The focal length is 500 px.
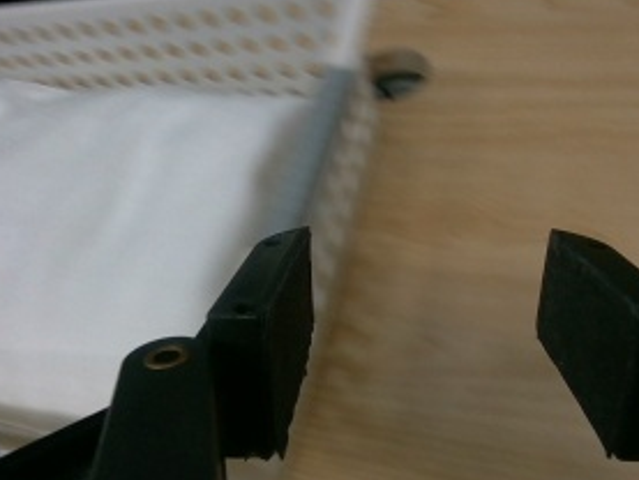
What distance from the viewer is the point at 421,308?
0.21 meters

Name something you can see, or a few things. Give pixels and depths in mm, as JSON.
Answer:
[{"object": "basket", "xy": [155, 45], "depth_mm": 282}]

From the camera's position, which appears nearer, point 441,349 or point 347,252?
point 441,349

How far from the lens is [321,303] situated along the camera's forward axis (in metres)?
0.21

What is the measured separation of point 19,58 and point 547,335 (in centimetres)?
35.0

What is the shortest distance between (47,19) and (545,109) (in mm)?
274

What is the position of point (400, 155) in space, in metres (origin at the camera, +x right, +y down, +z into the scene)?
(0.043, -0.044, 0.259)

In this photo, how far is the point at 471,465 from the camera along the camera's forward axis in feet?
0.55

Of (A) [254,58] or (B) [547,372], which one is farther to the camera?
(A) [254,58]

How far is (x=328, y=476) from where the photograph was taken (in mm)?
179

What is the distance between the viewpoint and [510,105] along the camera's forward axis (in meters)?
0.26

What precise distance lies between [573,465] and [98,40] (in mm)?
308

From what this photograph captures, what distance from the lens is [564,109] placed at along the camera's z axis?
245 millimetres

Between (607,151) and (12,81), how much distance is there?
0.34 metres

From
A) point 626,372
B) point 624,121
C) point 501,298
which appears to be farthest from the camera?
point 624,121

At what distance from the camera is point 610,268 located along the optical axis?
3.03 inches

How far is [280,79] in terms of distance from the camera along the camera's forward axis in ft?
0.89

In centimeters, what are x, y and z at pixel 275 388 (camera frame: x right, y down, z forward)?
(-0.6, 2.2, 7.5)
